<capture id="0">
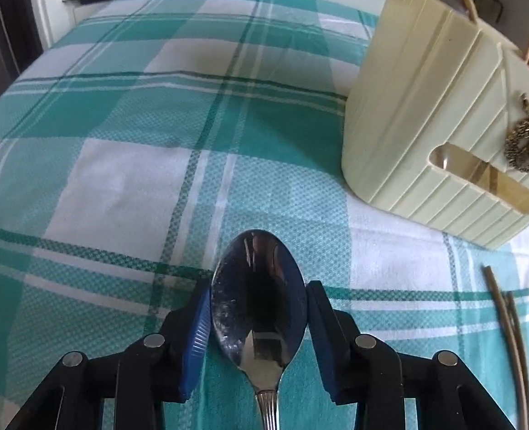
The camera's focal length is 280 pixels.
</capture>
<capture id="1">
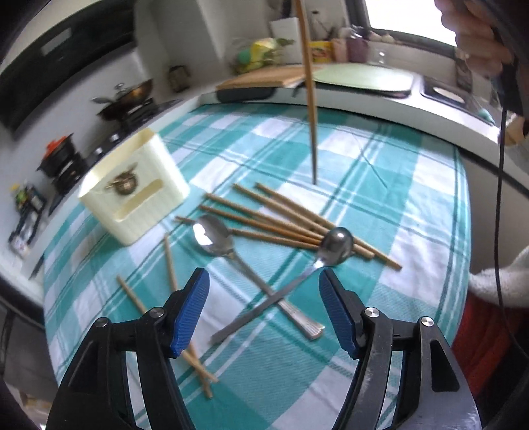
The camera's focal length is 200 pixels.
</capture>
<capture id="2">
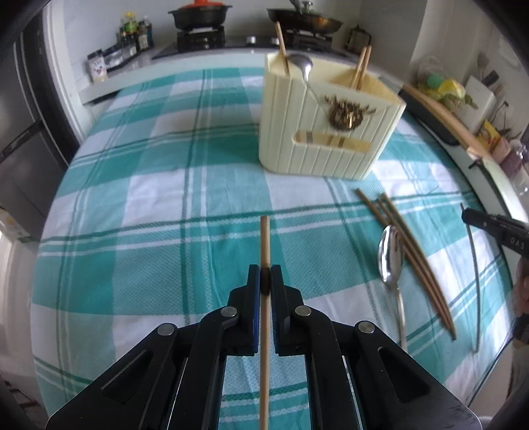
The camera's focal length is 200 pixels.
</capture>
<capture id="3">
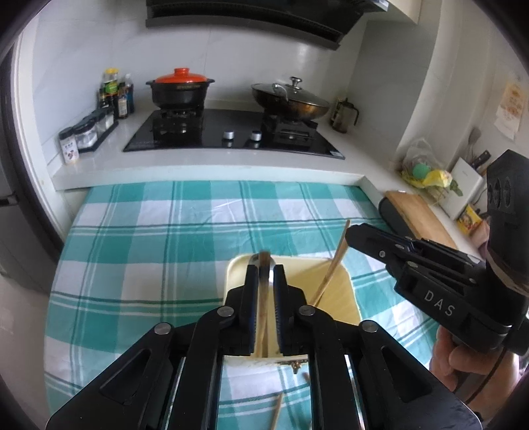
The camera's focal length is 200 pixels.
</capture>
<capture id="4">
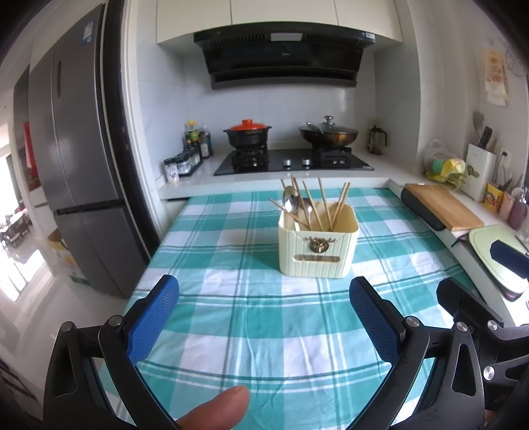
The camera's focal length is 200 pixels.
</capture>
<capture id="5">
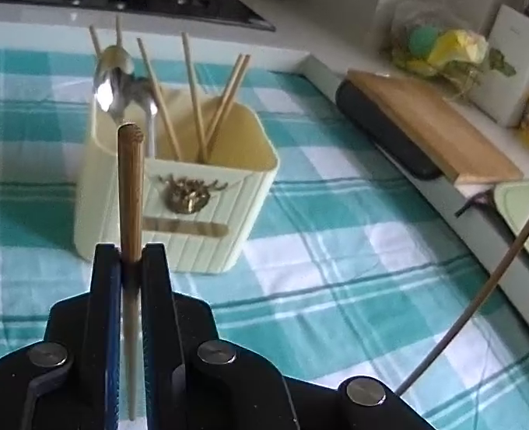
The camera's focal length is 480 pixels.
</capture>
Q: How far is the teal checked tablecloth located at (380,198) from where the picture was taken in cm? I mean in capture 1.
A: 24.0 cm
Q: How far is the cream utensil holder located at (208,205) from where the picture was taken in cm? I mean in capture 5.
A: 40.2 cm
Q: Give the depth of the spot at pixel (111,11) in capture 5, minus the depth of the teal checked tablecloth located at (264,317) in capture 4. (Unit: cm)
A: 41.6 cm
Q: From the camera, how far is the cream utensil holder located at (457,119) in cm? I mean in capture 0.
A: 10.2 cm
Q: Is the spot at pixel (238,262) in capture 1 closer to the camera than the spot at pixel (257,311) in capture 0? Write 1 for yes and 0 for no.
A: 0
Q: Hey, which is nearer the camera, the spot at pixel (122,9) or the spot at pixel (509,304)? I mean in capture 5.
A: The spot at pixel (509,304)
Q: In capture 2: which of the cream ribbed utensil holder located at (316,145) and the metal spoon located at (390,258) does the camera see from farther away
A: The cream ribbed utensil holder
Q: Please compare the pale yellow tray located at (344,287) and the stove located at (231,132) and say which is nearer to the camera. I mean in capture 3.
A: The pale yellow tray
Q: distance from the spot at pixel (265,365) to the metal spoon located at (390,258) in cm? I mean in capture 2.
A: 16.2 cm
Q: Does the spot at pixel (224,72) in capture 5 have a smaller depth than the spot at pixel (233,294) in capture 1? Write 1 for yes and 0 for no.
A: 0
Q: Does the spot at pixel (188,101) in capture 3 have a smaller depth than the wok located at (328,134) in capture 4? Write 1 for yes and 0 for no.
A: 1
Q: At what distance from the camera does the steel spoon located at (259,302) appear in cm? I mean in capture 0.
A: 10.0 cm
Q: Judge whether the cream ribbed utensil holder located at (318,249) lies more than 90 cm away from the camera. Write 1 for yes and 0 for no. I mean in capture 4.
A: 0
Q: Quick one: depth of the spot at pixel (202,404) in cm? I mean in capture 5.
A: 7.7 cm
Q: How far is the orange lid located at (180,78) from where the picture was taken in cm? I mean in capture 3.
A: 51.2 cm
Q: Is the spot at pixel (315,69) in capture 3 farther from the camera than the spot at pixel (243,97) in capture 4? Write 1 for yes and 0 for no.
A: 0
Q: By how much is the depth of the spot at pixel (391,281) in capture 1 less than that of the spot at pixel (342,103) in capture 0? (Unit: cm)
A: 5.4 cm
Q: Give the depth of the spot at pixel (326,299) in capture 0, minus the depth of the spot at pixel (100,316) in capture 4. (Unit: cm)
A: -95.0 cm
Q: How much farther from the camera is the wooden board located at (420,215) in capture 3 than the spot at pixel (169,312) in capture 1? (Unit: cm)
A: 43.0 cm
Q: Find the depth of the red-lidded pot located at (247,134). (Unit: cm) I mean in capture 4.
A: 92.7 cm
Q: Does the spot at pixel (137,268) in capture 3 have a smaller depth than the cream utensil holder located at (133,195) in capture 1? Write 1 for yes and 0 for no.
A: 0
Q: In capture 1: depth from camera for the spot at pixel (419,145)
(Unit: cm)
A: 28.3 cm
